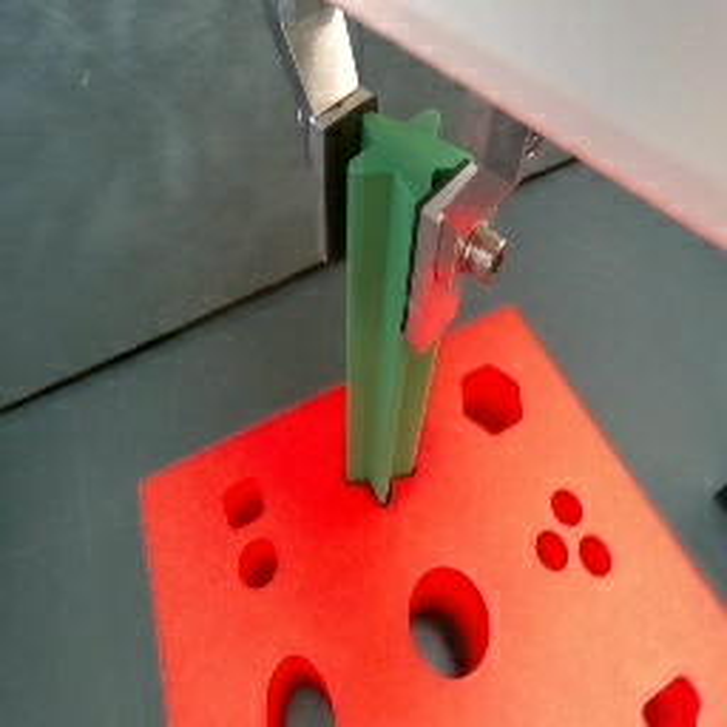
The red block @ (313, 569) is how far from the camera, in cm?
approx. 20.6 centimeters
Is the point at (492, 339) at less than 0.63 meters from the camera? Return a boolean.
true
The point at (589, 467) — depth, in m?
approx. 0.229 meters
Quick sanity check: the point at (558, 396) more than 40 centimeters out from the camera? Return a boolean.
false
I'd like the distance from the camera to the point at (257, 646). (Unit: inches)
approx. 7.5 inches
